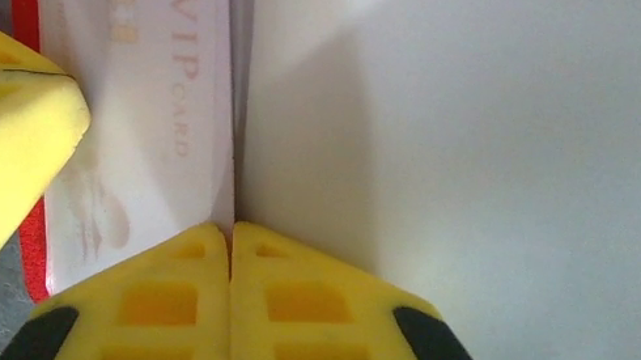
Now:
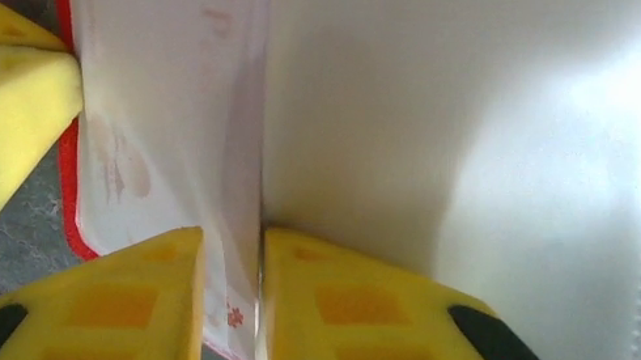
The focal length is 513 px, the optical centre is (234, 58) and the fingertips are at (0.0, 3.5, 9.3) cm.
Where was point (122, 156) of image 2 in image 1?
[99, 210]
